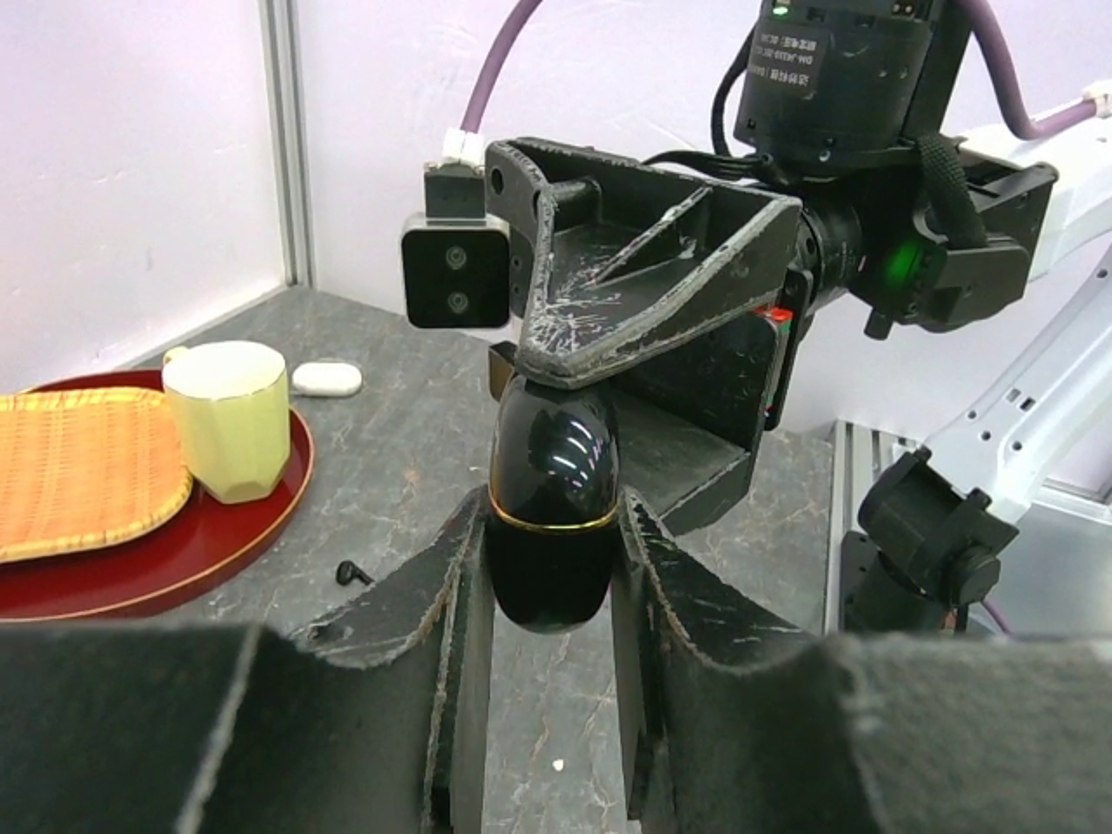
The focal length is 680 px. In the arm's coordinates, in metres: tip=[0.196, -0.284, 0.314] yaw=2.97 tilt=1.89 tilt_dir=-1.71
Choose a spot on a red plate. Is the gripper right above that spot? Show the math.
Red plate: pixel (157, 572)
Where the gripper would land: (558, 504)
Offset right in the image ≈ -0.262 m
Offset up in the image ≈ 0.233 m, ignoring height (the point only appears below the landing spot because of the viewpoint)
Image right, in the arm's axes = (cos(yaw), sin(yaw)) = (cos(2.97), sin(2.97)) = (-0.985, 0.171)
Image up, in the arm's axes = (-sin(yaw), cos(yaw)) = (-0.171, -0.985)
Move = offset right * image right + offset up * image up = -0.262 * (-0.985, 0.171) + 0.233 * (-0.171, -0.985) = (0.218, -0.274) m
Target = tip + move = (0.196, -0.284) + (0.218, -0.274) = (0.414, -0.558) m
Length of the move = sqrt(0.218^2 + (-0.274)^2) = 0.350 m
Lined up (within 0.02 m)? 0.350 >= 0.02, so no
